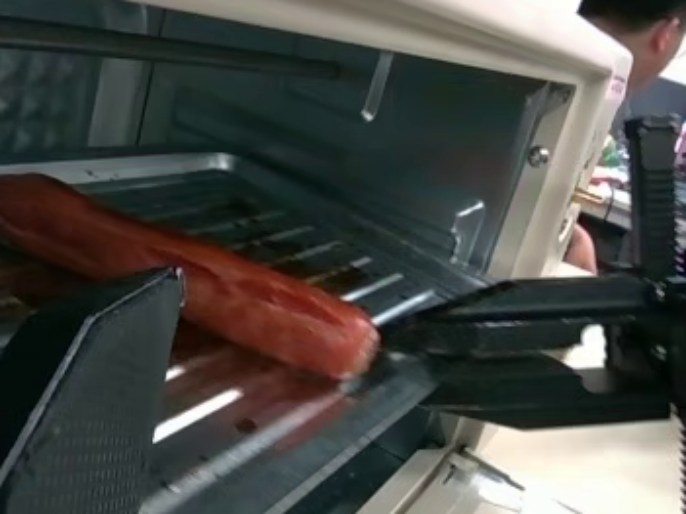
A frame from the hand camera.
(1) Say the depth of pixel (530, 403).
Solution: The depth is 19.4 centimeters.
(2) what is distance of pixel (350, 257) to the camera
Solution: Approximately 31.8 centimeters.
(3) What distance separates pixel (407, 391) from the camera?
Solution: I'd estimate 19.4 centimeters.
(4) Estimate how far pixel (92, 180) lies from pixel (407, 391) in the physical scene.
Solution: Somewhere around 20.2 centimeters.
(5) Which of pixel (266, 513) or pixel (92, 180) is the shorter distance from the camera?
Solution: Pixel (266, 513) is closest.
